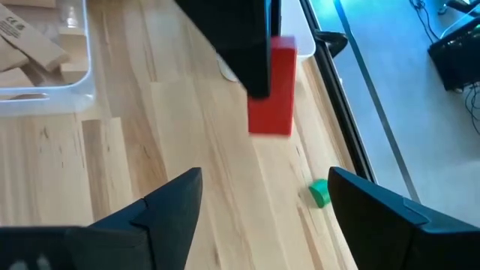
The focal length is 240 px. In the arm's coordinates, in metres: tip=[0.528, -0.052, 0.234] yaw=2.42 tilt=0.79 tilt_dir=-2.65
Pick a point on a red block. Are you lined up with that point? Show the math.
Red block: pixel (271, 111)
Where the gripper would land if lowered straight down: (192, 210)
Error right in the image ~ 0.014 m
Error up in the image ~ 0.047 m
Image right, in the arm's axes = (cos(yaw), sin(yaw)) = (cos(2.42), sin(2.42)) = (-0.751, 0.661)
Image up, in the arm's axes = (-sin(yaw), cos(yaw)) = (-0.661, -0.751)
Move = error right * image right + error up * image up = 0.014 * (-0.751, 0.661) + 0.047 * (-0.661, -0.751) = (-0.042, -0.026) m
Target = tip + move = (0.528, -0.052) + (-0.042, -0.026) = (0.486, -0.078) m
Length of the move = sqrt((-0.042)**2 + (-0.026)**2) = 0.049 m
Lined up (within 0.02 m)? 0.049 >= 0.02, so no
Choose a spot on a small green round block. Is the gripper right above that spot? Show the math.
Small green round block: pixel (319, 187)
Where the gripper would land if lowered straight down: (192, 210)
Error right in the image ~ 0.193 m
Error up in the image ~ 0.039 m
Image right, in the arm's axes = (cos(yaw), sin(yaw)) = (cos(2.42), sin(2.42)) = (-0.751, 0.661)
Image up, in the arm's axes = (-sin(yaw), cos(yaw)) = (-0.661, -0.751)
Move = error right * image right + error up * image up = 0.193 * (-0.751, 0.661) + 0.039 * (-0.661, -0.751) = (-0.171, 0.098) m
Target = tip + move = (0.528, -0.052) + (-0.171, 0.098) = (0.357, 0.046) m
Length of the move = sqrt((-0.171)**2 + 0.098**2) = 0.197 m
Lined up (within 0.02 m)? 0.197 >= 0.02, so no
